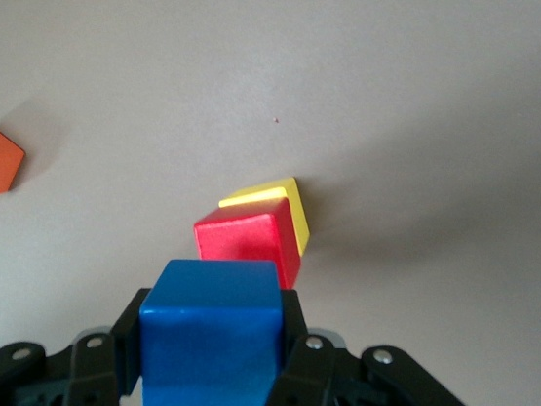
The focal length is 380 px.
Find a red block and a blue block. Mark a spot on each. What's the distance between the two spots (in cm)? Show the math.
Red block: pixel (251, 230), depth ≈ 18.9 cm
Blue block: pixel (210, 313), depth ≈ 12.0 cm
Offset in the image plane ≈ 2.2 cm
Depth offset = 18.9 − 12.0 = 6.9 cm
Distance = √(offset in the image plane² + depth offset²) = √(2.2² + 6.9²) = 7.2 cm
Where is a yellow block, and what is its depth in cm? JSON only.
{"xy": [282, 188], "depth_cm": 24.9}
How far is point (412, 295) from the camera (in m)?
0.28
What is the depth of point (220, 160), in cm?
30.9
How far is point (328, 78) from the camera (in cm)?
27.8
